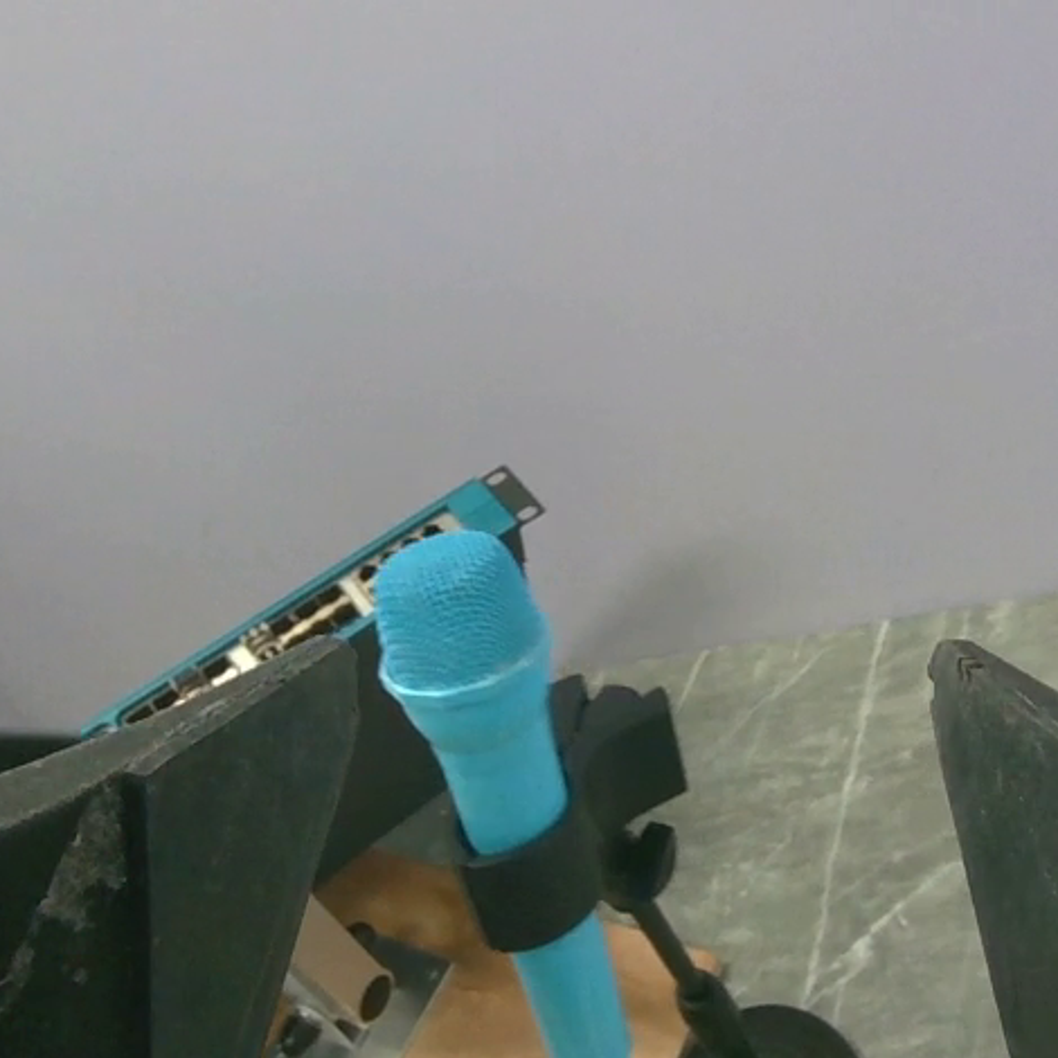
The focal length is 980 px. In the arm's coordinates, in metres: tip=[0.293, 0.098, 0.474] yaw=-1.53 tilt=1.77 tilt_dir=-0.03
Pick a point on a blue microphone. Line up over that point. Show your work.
Blue microphone: pixel (462, 620)
Going straight down, the gripper lands: below the picture
Error right in the picture: about -0.074 m
Error up in the picture: about 0.093 m
Picture right, in the arm's axes = (cos(yaw), sin(yaw)) = (cos(-1.53), sin(-1.53)) = (0.041, -0.999)
Picture up, in the arm's axes = (-sin(yaw), cos(yaw)) = (0.999, 0.041)
Move = error right * picture right + error up * picture up = -0.074 * (0.041, -0.999) + 0.093 * (0.999, 0.041) = (0.090, 0.078) m
Target = tip + move = (0.293, 0.098) + (0.090, 0.078) = (0.383, 0.176) m
Length of the move = sqrt(0.090^2 + 0.078^2) = 0.119 m
Already lined up (within 0.02 m)? 0.119 >= 0.02, so no
